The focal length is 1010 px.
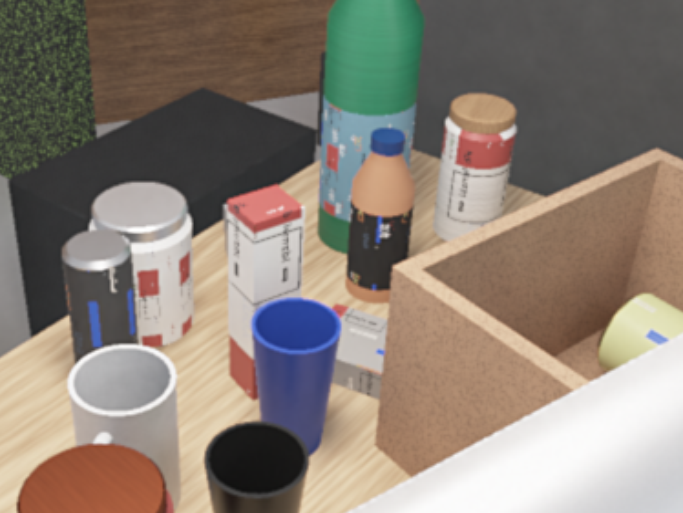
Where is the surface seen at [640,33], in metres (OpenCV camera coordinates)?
(0.322, -0.241, 1.114)

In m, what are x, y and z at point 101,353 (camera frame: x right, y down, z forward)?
(-0.167, 0.067, 0.693)

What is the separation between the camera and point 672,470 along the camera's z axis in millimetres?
265

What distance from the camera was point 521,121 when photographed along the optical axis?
1247 mm

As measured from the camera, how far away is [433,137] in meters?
1.33

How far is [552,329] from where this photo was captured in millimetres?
866

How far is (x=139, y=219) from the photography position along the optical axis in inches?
31.99

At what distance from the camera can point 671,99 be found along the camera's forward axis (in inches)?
44.34

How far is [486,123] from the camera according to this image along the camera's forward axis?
3.127 feet

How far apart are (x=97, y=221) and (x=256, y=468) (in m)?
0.26

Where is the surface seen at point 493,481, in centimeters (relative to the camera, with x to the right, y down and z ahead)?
(3.9, 5.7, 26.2)

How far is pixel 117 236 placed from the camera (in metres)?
0.78

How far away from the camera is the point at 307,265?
39.08 inches

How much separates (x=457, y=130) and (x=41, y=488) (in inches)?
22.01
